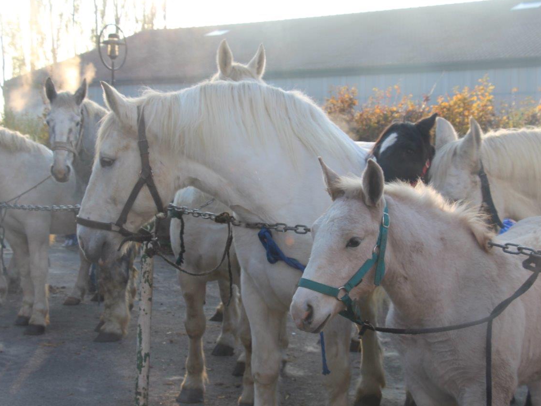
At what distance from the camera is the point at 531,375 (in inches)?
108

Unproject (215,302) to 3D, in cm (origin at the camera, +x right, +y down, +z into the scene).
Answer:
(-80, 145, 868)

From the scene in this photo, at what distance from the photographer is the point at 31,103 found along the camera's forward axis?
28.7 m

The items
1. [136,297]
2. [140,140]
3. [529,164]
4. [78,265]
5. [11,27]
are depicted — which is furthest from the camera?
[11,27]

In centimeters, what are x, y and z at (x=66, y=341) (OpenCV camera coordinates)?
(-213, 144, 616)

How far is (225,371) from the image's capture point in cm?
541

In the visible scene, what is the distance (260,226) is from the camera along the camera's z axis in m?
3.20

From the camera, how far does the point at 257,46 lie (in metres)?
28.3

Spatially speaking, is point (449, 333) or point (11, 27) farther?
point (11, 27)

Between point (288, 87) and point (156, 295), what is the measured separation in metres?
17.4

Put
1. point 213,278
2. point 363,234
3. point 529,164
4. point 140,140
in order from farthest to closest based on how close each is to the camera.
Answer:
point 213,278, point 529,164, point 140,140, point 363,234

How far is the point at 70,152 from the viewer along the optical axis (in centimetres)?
626

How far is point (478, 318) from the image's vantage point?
249 cm

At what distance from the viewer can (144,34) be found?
101ft

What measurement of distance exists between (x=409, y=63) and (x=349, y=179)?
22.3 meters

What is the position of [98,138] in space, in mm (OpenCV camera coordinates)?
(-982, -369, 3379)

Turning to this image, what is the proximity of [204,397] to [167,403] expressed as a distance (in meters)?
0.31

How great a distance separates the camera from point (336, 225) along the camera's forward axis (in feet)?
7.69

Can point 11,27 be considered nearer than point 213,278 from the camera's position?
No

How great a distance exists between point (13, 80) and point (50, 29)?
362 cm

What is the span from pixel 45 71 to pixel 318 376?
26.8 meters

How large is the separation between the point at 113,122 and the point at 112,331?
353 centimetres

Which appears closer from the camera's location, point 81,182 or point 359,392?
point 359,392
